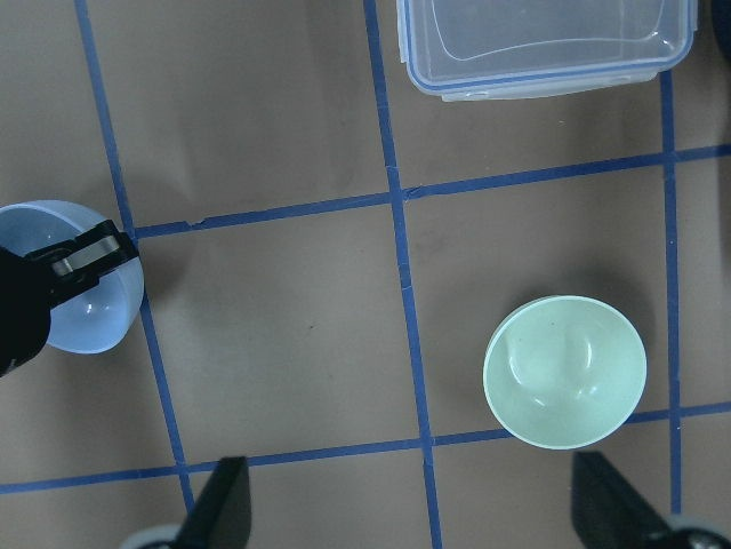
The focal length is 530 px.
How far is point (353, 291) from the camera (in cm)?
49.1
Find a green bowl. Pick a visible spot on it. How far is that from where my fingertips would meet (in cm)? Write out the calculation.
Where the fingertips would meet: pixel (406, 466), depth ≈ 16.0 cm
Green bowl: pixel (564, 372), depth ≈ 49.1 cm
Ahead = object depth − fingertip depth = 49.1 − 16.0 = 33.1 cm
Right of the fingertips ≈ 17.0 cm
Down from the fingertips ≈ 3.3 cm
Straight-line distance = √(ahead² + right² + down²) = √(33.1² + 17.0² + 3.3²) = 37.4 cm
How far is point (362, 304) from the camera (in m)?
0.493
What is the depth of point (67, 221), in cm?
41.1
